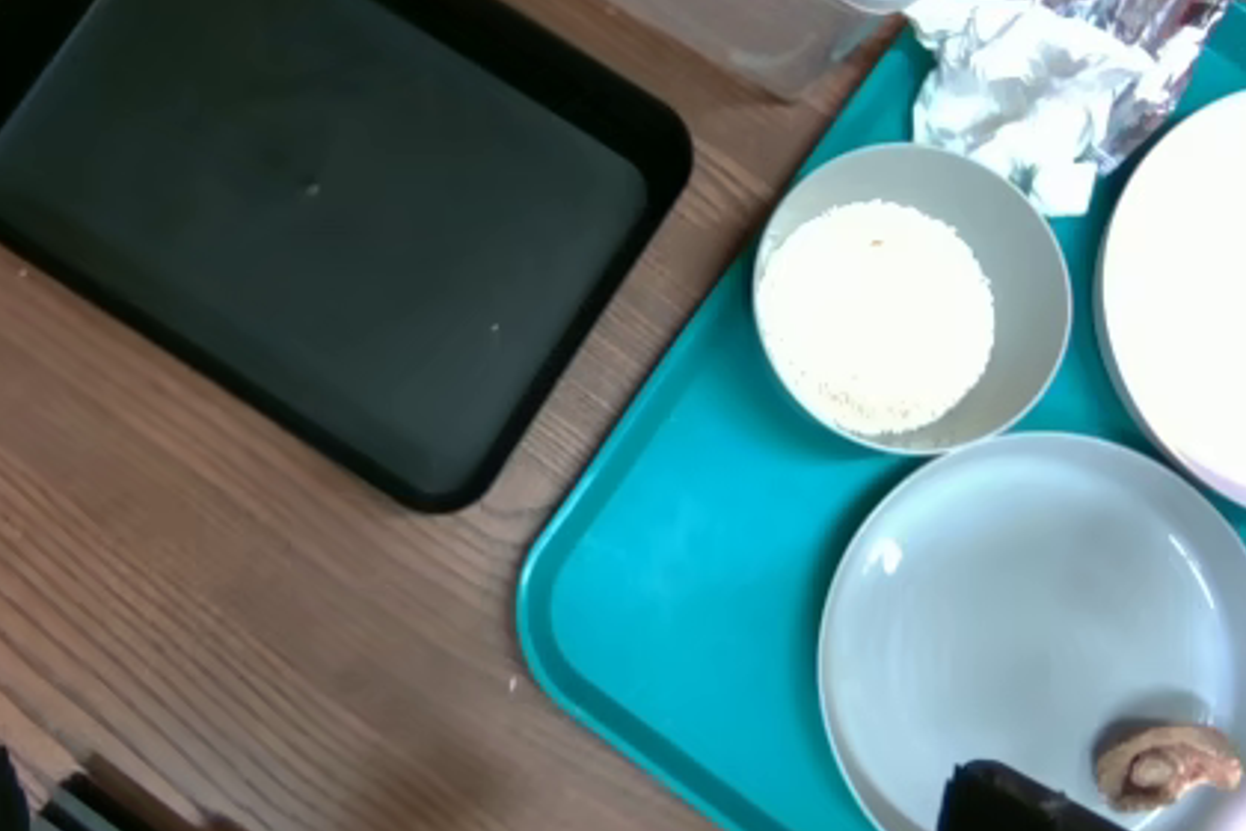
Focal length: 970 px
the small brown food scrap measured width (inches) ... 1.1
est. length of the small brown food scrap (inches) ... 2.0
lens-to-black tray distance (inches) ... 16.1
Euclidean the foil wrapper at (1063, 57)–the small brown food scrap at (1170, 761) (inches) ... 10.9
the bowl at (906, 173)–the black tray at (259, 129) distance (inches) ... 10.5
